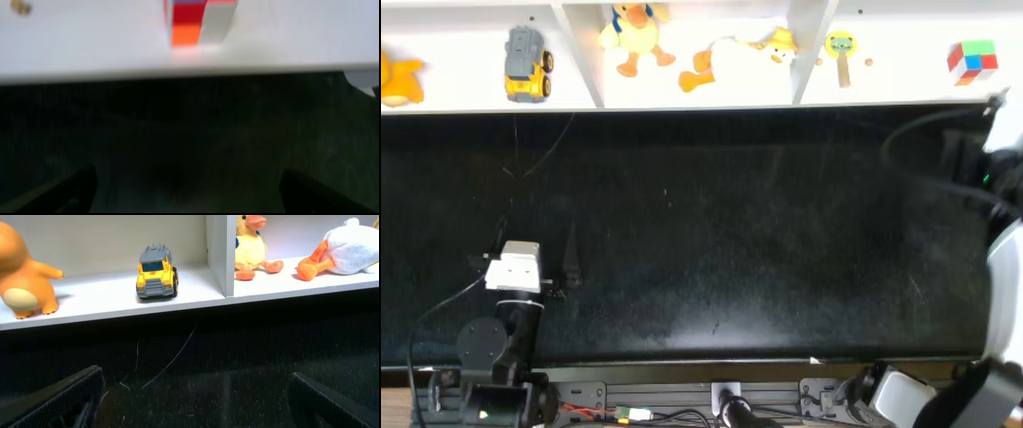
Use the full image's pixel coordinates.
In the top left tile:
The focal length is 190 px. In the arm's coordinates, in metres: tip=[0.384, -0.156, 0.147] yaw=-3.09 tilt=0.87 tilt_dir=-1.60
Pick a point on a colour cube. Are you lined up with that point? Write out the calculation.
Colour cube: at (201, 20)
Spot straight below the gripper: (177, 176)
Error right in the picture ≈ 0.010 m
Error up in the picture ≈ 0.123 m
Picture right, in the arm's axes = (cos(yaw), sin(yaw)) = (cos(-3.09), sin(-3.09)) = (-0.999, -0.052)
Picture up, in the arm's axes = (-sin(yaw), cos(yaw)) = (0.052, -0.999)
Move = error right * picture right + error up * picture up = 0.010 * (-0.999, -0.052) + 0.123 * (0.052, -0.999) = (-0.004, -0.123) m
Target = tip + move = (0.384, -0.156) + (-0.004, -0.123) = (0.380, -0.279) m
Length of the move = sqrt((-0.004)^2 + (-0.123)^2) = 0.123 m
Lined up (within 0.02 m)? 0.123 >= 0.02, so no
